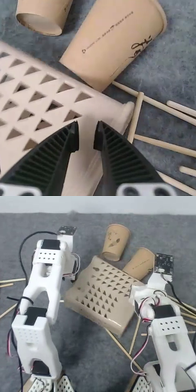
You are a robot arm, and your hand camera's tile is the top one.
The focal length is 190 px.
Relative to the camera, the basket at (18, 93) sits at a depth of 16.9 centimeters.
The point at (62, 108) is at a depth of 16.0 centimeters.
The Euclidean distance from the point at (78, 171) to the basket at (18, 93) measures 8.7 centimeters.
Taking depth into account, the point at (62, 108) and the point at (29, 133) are 3.4 centimeters apart.
